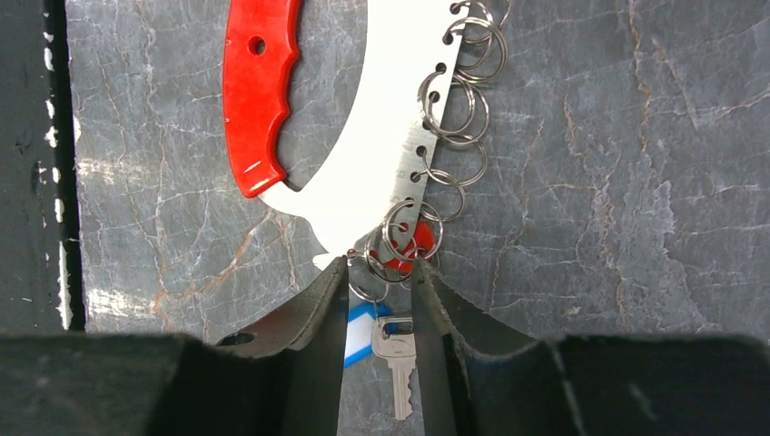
Query: If only the left half of the picture were blacked out, would the long red grip be mostly blacked out too?
Result: yes
Query: If the long red grip is struck on the side facing away from the small grey key at (391,345), which way does it get knocked from the camera's view, left or right?
Result: right
Query: Discarding the one that sits lower in the picture, which of the long red grip or the small grey key at (391,345) is kept?
Result: the long red grip
